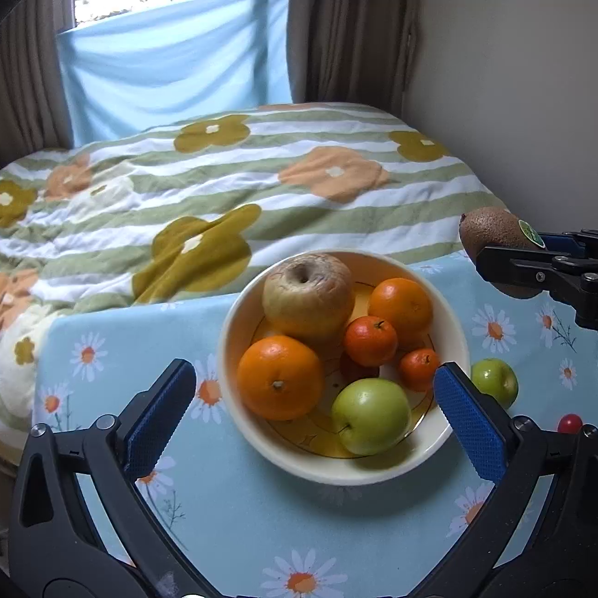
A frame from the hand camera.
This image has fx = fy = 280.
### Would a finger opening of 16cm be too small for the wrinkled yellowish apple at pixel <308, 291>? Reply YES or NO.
NO

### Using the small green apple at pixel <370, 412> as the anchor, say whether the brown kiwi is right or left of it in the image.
right

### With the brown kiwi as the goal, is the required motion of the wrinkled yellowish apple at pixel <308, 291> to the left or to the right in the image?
right

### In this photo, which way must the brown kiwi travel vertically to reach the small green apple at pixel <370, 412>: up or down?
down

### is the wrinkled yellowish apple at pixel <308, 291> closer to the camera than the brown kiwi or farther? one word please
farther

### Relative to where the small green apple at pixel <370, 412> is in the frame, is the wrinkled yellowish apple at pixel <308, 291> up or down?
up

